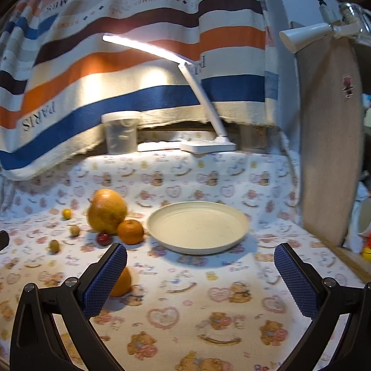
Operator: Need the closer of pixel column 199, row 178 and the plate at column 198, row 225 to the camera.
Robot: Looks like the plate at column 198, row 225.
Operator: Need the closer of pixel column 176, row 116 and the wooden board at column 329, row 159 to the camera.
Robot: Looks like the wooden board at column 329, row 159.
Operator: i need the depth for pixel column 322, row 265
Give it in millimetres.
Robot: 210 mm, roughly.
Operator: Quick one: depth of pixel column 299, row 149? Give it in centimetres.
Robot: Depth: 39.5 cm.
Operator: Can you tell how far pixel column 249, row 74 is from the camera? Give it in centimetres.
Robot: Close to 31.6 cm.
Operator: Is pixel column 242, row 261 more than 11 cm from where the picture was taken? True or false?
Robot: True.
